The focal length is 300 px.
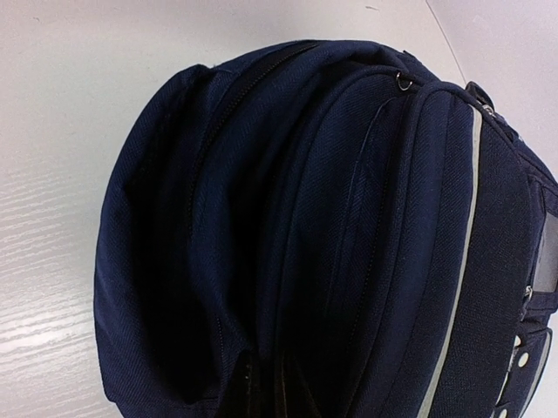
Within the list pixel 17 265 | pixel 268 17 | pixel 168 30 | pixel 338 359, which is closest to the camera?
pixel 338 359

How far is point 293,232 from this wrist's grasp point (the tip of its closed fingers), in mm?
44

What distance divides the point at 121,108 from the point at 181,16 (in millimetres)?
86

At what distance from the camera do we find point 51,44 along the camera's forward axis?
133 millimetres

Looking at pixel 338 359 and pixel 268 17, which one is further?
pixel 268 17

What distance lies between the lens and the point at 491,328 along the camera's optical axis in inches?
4.80

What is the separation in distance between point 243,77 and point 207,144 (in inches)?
1.17

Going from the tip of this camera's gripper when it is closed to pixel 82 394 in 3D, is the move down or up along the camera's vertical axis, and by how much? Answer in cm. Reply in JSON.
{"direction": "down", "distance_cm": 5.2}

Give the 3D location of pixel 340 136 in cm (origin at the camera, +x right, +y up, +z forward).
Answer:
(2.4, 2.6, 10.2)

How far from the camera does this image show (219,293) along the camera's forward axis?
0.09 metres

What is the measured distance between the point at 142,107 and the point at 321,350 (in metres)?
0.16

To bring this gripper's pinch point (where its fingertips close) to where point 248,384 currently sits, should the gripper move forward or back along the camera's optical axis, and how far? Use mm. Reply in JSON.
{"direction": "back", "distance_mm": 21}

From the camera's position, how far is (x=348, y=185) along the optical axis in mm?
100

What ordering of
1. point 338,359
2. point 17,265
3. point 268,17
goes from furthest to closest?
point 268,17
point 17,265
point 338,359

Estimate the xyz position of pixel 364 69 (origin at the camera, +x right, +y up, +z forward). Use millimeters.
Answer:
(38, 58, 111)

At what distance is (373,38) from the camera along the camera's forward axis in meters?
0.27

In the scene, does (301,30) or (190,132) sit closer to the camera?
(190,132)

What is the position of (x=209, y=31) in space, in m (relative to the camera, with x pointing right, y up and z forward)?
(-0.045, 0.127, 0.186)

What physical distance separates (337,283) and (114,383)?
11.0 centimetres

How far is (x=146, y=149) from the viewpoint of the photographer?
102 millimetres

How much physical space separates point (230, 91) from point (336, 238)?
0.07m

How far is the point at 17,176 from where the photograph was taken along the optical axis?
0.12 metres

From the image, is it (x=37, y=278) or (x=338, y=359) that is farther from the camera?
(x=37, y=278)

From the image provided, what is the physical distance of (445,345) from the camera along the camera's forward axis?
0.10 metres

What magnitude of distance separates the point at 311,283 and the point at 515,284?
0.14 meters

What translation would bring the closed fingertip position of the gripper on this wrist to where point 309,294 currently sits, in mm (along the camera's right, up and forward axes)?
(10, 24, 1)

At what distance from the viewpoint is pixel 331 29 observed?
0.24 metres
